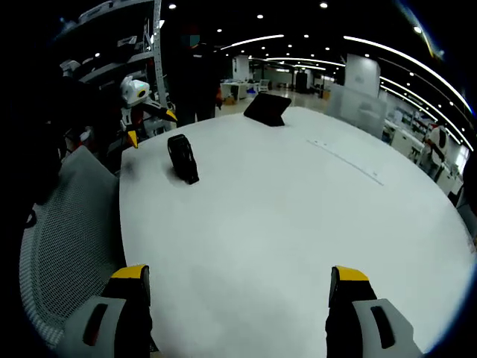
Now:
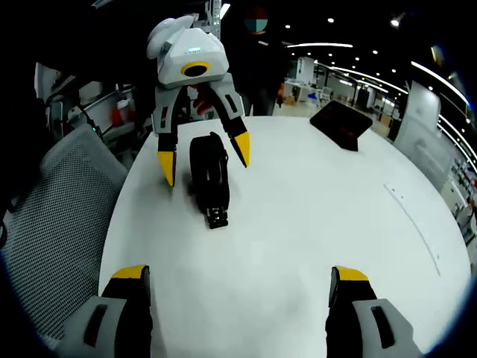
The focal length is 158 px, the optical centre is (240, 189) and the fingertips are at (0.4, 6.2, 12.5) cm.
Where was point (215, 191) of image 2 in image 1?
[189, 164]
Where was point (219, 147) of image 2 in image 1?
[185, 140]
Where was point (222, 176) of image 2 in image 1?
[191, 156]
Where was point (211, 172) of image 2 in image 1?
[185, 152]
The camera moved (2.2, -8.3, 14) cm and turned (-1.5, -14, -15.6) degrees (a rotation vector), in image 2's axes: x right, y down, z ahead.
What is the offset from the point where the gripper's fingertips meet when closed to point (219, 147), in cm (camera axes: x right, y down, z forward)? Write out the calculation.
In image 1: (185, 140)
Lens distortion: too large to triangulate
Estimated depth ≈ 19.7 cm
Right of the camera ≈ -2.7 cm
Down from the camera ≈ -5.4 cm
From the fingertips = (right, down, depth) - fingertips = (-2.7, -5.4, 19.7) - (0.4, 6.2, 12.5) = (-3.1, -11.6, 7.2) cm
Would the fingertips close on that exact spot? no
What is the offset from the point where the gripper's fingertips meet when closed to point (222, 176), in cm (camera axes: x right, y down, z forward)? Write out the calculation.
In image 1: (191, 156)
Lens distortion: too large to triangulate
Estimated depth ≈ 19.1 cm
Right of the camera = (x - centre x) × depth / focal length = (222 - 240) × 19.1 / 158 = -2.2 cm
Down from the camera = (y - centre y) × depth / focal length = (176 - 189) × 19.1 / 158 = -1.6 cm
From the fingertips = (right, down, depth) - fingertips = (-2.2, -1.6, 19.1) - (0.4, 6.2, 12.5) = (-2.6, -7.8, 6.6) cm
Would the fingertips close on that exact spot? no
